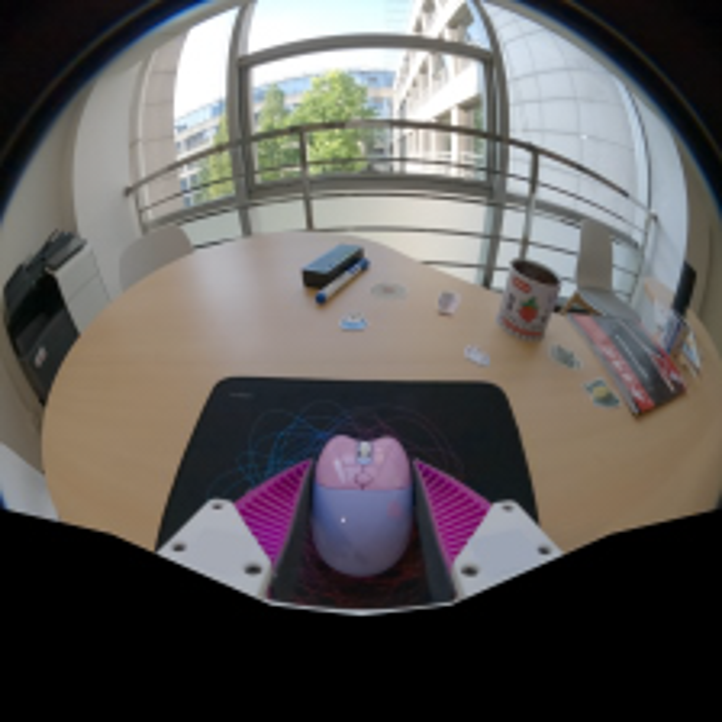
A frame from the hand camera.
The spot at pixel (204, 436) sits 22.7 cm from the camera.
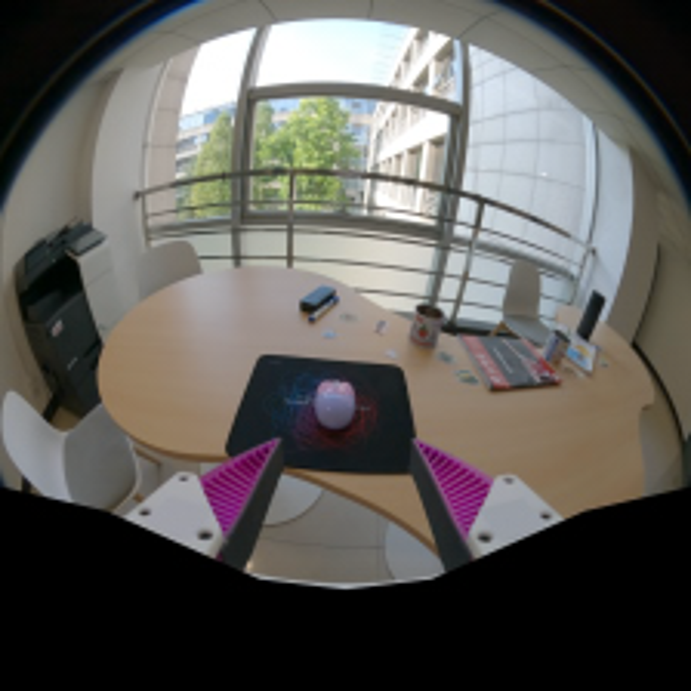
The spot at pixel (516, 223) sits 161.5 cm from the camera.
